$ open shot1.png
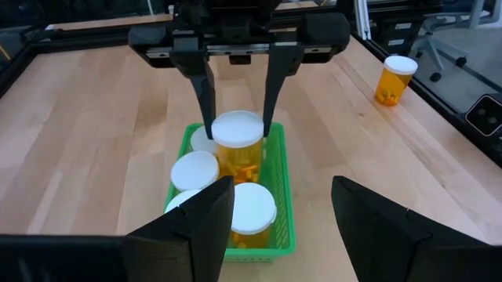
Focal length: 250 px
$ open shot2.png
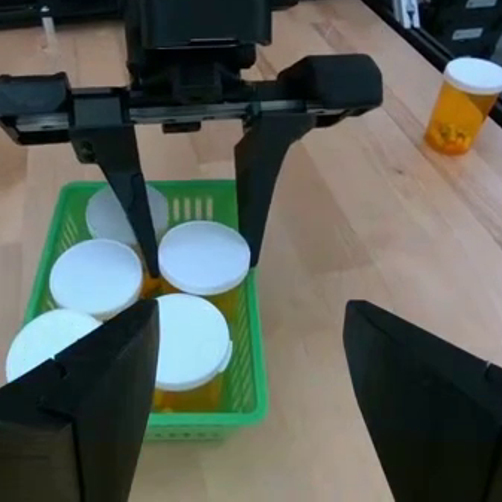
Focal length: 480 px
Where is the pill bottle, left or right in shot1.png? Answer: Right.
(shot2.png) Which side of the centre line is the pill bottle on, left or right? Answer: Right.
